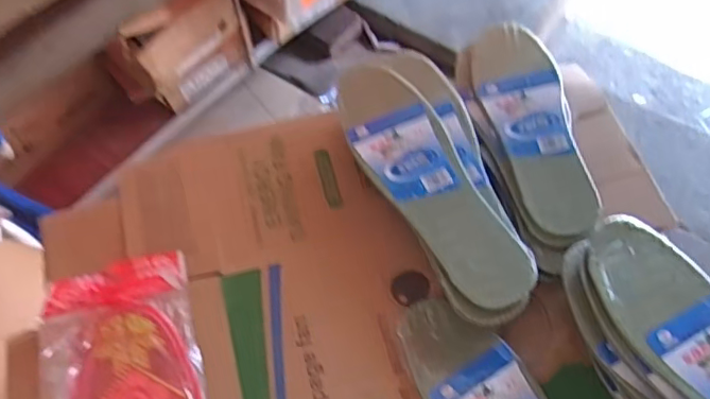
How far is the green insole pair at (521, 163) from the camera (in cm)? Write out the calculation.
Edges: (487, 29), (574, 244)
Actual size ≈ 20.1 cm
Apparent size = sqrt((574 - 487)^2 + (244 - 29)^2) = 232 px
Focal length ≈ 600 px
Depth = focal length * actual size / apparent size = 600 * 20.1 / 232 = 52.0 cm
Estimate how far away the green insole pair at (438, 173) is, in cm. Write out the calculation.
Edges: (374, 55), (498, 325)
Actual size ≈ 24.7 cm
Apparent size = sqrt((498 - 374)^2 + (325 - 55)^2) = 297 px
Depth = focal length * actual size / apparent size = 600 * 24.7 / 297 = 49.9 cm
